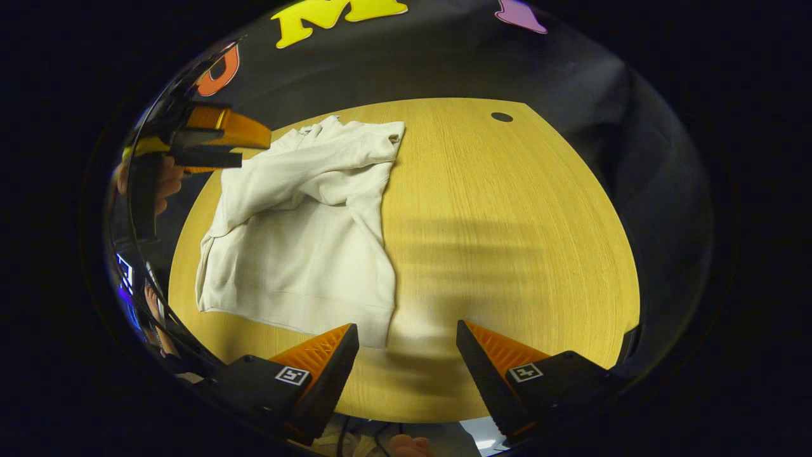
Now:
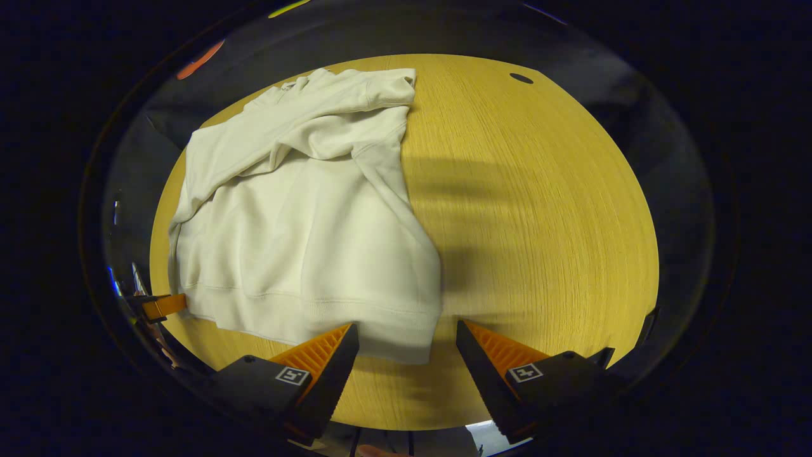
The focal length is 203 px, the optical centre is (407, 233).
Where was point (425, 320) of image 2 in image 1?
[384, 312]
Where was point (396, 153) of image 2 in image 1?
[377, 202]
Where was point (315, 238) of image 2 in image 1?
[319, 258]
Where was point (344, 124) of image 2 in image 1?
[344, 178]
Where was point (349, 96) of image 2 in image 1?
[348, 154]
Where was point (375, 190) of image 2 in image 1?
[359, 229]
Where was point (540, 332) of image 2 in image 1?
hidden
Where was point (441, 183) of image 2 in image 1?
[406, 224]
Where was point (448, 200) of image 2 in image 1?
[409, 236]
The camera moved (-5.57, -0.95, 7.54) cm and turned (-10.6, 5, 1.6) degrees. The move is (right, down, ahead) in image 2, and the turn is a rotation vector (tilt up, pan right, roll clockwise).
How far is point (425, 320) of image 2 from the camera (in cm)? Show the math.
Same point in image 1: (384, 312)
Lens distortion: too large to triangulate
Depth ≈ 13.8 cm
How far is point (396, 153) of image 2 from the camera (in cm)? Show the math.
Same point in image 1: (377, 202)
Lens distortion: too large to triangulate
Depth ≈ 18.0 cm
